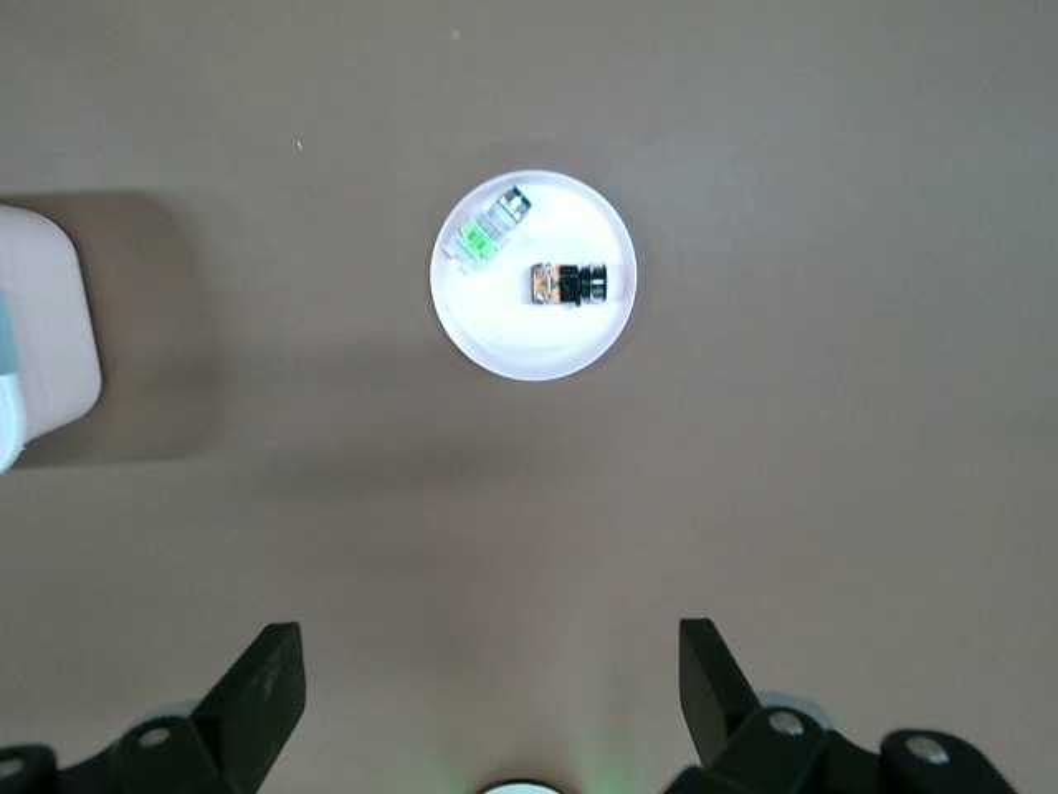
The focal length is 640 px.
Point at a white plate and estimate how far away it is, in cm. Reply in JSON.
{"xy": [523, 339], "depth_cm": 59.6}
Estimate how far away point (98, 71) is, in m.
0.555
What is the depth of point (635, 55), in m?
0.544
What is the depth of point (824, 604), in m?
0.649
